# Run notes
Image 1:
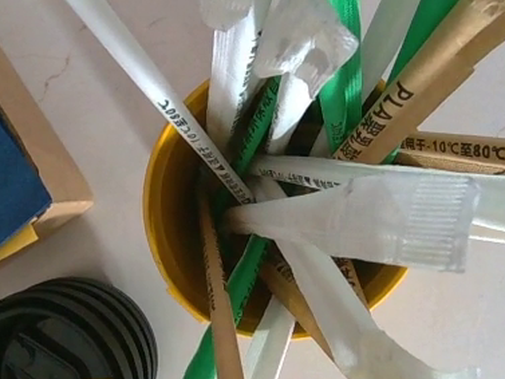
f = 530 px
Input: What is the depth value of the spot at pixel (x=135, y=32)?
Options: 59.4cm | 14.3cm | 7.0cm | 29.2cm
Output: 29.2cm
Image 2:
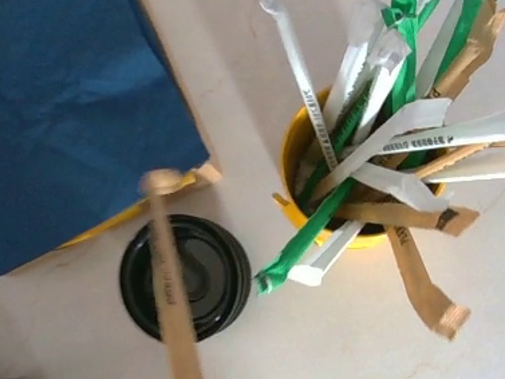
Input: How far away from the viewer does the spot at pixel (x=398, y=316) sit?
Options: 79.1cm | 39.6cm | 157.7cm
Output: 39.6cm
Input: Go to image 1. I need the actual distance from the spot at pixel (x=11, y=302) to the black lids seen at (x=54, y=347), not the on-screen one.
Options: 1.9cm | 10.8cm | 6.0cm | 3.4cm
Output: 3.4cm
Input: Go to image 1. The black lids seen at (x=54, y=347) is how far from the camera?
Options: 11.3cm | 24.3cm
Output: 24.3cm
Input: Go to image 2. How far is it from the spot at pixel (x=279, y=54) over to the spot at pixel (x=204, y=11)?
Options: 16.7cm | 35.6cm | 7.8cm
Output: 7.8cm
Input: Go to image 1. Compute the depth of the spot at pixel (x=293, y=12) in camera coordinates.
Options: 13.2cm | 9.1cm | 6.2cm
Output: 9.1cm
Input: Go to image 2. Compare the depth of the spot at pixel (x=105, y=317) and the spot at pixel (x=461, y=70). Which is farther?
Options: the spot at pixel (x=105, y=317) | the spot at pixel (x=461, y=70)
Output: the spot at pixel (x=105, y=317)
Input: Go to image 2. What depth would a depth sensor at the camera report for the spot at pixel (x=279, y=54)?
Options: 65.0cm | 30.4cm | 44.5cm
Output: 44.5cm
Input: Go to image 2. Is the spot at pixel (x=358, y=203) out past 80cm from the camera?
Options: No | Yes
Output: No
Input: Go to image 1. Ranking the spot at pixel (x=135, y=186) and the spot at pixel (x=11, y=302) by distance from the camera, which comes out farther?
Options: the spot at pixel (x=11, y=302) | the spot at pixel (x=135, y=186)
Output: the spot at pixel (x=135, y=186)
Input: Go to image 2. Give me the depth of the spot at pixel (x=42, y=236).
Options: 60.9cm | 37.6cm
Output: 37.6cm
